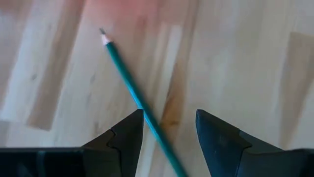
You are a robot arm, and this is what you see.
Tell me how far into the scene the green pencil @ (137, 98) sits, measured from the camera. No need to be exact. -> 0.13 metres
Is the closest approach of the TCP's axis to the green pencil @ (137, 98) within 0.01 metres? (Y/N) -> N
